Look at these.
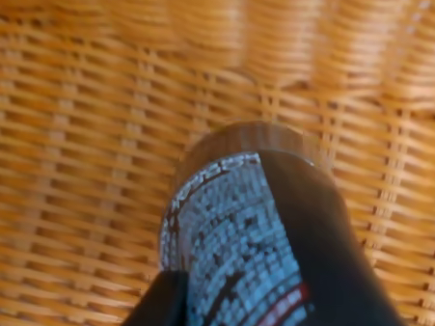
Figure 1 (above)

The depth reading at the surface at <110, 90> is 21.2 centimetres.
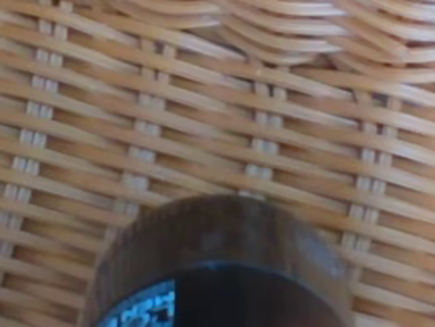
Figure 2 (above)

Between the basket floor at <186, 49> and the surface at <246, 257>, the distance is 6.0 centimetres.
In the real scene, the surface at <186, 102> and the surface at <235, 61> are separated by 1.3 centimetres, point to point.
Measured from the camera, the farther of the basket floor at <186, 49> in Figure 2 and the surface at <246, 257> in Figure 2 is the basket floor at <186, 49> in Figure 2.
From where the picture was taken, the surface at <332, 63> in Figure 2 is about 19.4 centimetres away.
